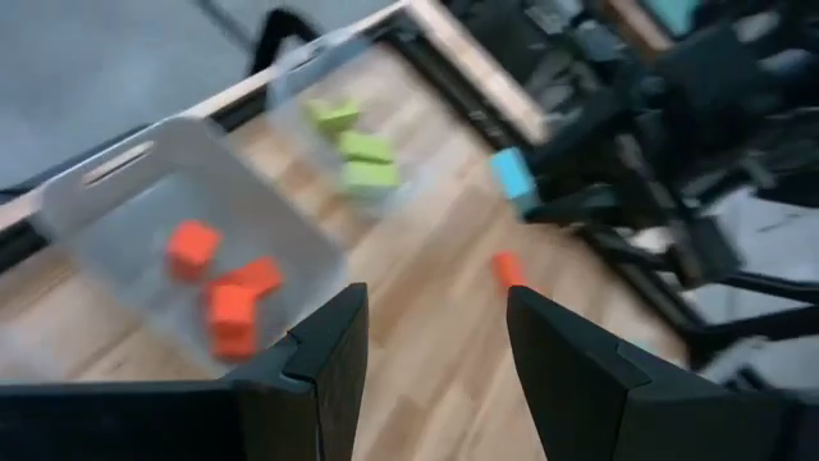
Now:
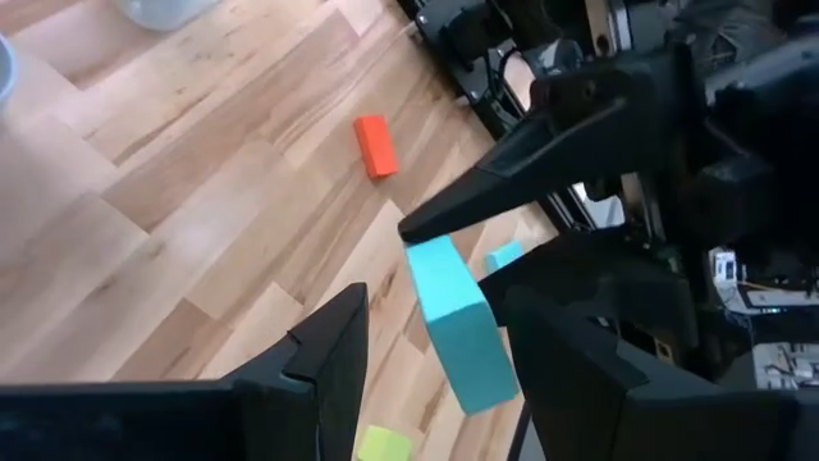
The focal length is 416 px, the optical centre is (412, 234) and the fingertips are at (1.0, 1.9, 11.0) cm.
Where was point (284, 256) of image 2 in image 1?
[460, 361]
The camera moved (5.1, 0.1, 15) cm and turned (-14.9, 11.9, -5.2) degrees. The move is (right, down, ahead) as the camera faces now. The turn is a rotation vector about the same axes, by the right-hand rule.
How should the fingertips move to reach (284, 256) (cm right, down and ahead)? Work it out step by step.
In image 1: (460, 361)
Lens distortion: small
With the camera's turn undone = (460, 361) rotated by (14.9, -11.9, 5.2) degrees = (366, 249)
Parallax in x = 366 - 284 = 82 px
Pixels from centre = 366 - 412 = -46 px
Depth = (focal length · move right - pixels from centre · move ahead) / parallax = (416 · 5.1 - (-46) · 15) / 82 = (2121.6 - (-690)) / 82 = 2811.6 / 82 = 34.3 cm
Right of the camera = (x - centre x) · depth / focal length = (284 - 412) · 34.3 / 416 = -10.6 cm
Down from the camera = (y - centre y) · depth / focal length = (256 - 234) · 34.3 / 416 = 1.8 cm
Offset = (right, down, depth) - fingertips = (-10.6, 1.8, 34.3) - (1.0, 1.9, 11.0) = (-11.6, -0.1, 23.3) cm
Between the fingers? no
